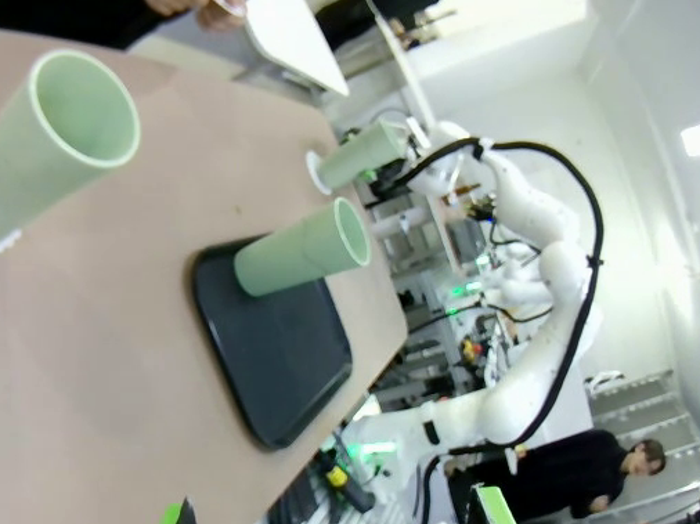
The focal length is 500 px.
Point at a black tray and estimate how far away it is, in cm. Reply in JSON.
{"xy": [280, 343], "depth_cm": 69.4}
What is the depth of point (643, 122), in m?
3.224
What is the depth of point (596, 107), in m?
3.943
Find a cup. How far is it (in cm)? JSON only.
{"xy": [327, 244], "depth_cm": 56.3}
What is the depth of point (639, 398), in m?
4.255
